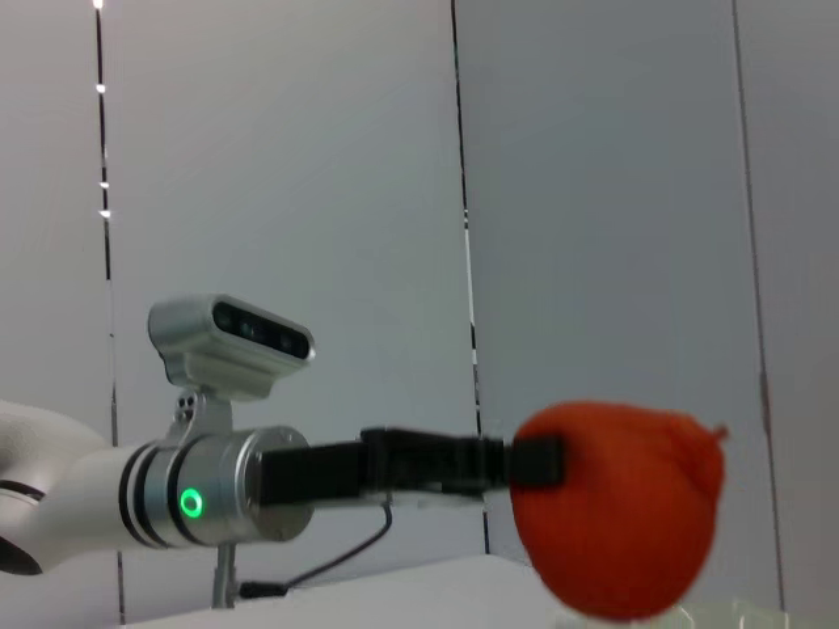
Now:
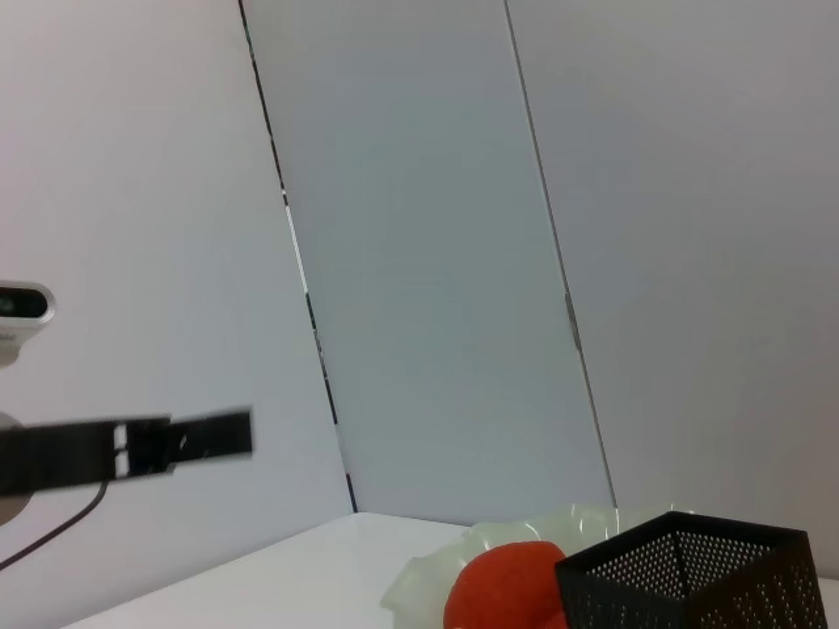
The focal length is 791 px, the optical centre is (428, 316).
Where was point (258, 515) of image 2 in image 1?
[393, 537]
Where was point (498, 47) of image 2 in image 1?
[723, 104]
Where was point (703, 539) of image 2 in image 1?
out of view
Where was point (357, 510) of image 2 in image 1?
[489, 551]
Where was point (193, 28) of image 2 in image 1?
[407, 55]
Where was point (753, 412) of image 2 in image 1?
out of view
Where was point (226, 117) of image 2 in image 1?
[423, 143]
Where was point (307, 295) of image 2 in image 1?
[473, 326]
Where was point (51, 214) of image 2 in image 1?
[253, 216]
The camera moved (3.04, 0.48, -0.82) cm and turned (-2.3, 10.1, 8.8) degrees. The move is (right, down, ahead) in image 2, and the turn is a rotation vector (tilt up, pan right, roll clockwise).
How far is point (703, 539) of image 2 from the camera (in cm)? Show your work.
Same point in image 1: out of view, so can't triangulate
Depth by eye ≈ 35.1 cm
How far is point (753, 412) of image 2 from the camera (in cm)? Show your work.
Same point in image 1: out of view, so can't triangulate
Depth by eye ≈ 54.3 cm
